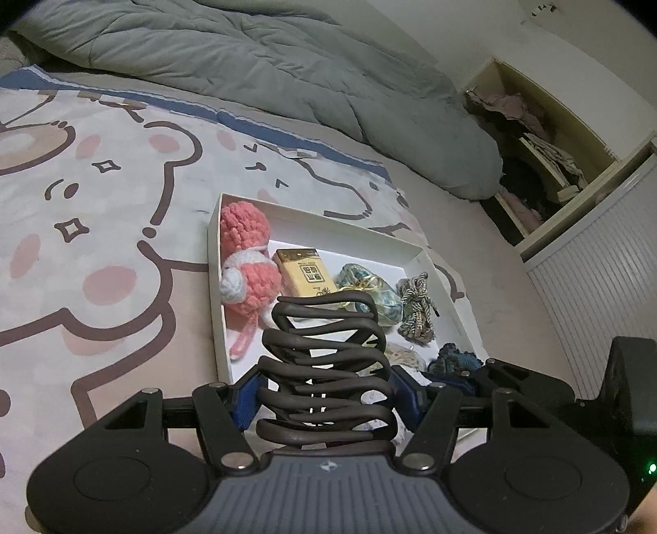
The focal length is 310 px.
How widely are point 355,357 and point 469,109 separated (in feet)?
5.292

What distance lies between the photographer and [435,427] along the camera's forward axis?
73 millimetres

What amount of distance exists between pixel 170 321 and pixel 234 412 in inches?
6.45

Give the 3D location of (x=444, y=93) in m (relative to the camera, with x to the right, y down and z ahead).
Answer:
(0.465, -0.830, 0.958)

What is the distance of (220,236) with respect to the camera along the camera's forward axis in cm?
25.7

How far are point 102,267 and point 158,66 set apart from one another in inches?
18.72

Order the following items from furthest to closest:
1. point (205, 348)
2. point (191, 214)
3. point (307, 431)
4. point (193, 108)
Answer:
point (193, 108) > point (191, 214) > point (205, 348) > point (307, 431)

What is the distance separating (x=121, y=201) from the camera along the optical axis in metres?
0.248

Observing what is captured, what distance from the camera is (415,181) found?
81.2 cm

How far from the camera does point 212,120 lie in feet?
1.266

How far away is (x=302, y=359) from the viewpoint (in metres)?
0.138

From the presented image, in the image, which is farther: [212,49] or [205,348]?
[212,49]

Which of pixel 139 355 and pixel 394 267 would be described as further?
pixel 394 267

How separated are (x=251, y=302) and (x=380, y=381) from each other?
14.2 centimetres

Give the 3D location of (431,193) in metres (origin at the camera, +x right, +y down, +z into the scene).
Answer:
(0.302, -0.312, 0.826)

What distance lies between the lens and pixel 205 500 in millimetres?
46

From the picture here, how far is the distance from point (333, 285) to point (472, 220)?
31.69 inches

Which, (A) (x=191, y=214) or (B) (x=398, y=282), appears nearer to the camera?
(A) (x=191, y=214)

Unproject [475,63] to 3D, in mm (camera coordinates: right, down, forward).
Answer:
(709, -1139, 1014)

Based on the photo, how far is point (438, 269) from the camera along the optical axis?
0.495 meters

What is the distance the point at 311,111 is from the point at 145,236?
55.7 cm

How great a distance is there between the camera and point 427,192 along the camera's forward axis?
820 mm

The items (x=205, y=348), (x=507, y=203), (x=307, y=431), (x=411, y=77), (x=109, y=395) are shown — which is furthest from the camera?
(x=507, y=203)
